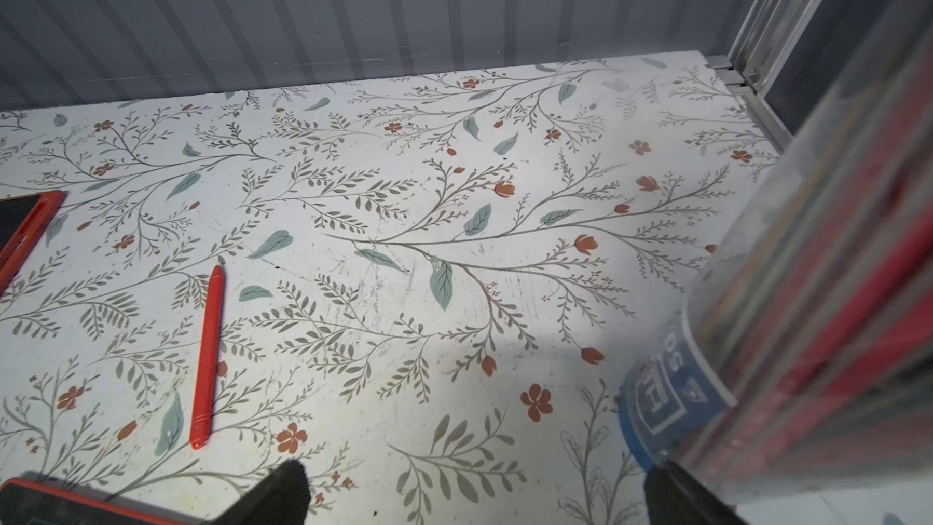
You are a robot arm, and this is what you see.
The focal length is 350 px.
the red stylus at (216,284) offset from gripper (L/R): Left 17.6 centimeters
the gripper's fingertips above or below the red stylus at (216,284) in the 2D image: Below
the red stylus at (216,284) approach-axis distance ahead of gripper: 13.9 centimeters
